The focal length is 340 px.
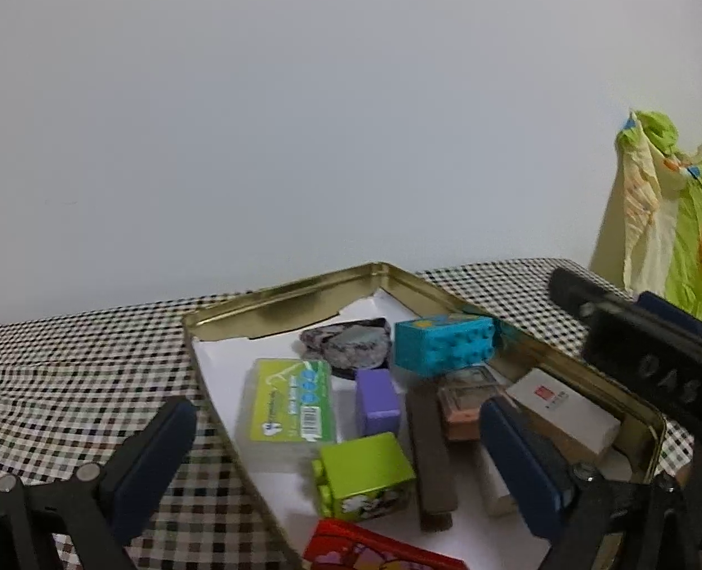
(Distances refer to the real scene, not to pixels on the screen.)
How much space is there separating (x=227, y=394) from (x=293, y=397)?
0.06 metres

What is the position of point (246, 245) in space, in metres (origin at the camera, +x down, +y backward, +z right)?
(-0.044, -0.369, -0.117)

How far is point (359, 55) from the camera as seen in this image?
30.8 cm

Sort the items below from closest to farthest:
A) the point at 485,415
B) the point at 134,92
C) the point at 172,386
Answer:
the point at 485,415 < the point at 172,386 < the point at 134,92

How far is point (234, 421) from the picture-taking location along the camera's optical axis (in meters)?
0.19

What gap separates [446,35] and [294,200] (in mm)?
272

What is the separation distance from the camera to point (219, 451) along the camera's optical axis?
17.9 centimetres

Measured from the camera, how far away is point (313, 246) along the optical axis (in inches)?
15.34

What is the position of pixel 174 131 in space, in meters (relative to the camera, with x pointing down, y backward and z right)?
(-0.161, -0.294, -0.180)

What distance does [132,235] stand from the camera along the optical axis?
1.068ft

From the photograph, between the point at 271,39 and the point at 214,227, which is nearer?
the point at 271,39

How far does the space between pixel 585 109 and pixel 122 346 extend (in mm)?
692

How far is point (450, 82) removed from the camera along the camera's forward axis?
0.34 meters

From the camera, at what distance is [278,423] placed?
0.16m

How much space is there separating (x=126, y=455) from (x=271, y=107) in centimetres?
33.7

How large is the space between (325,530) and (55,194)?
422 millimetres

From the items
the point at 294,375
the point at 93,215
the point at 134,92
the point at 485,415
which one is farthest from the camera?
the point at 93,215

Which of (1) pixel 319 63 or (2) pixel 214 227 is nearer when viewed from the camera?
(1) pixel 319 63

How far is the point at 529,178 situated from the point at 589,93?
206 millimetres

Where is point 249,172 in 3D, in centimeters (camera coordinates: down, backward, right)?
(-11.9, -33.6, -10.6)

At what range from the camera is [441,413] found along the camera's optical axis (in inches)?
6.77

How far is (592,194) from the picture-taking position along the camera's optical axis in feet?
1.54

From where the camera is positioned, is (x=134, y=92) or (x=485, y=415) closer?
(x=485, y=415)
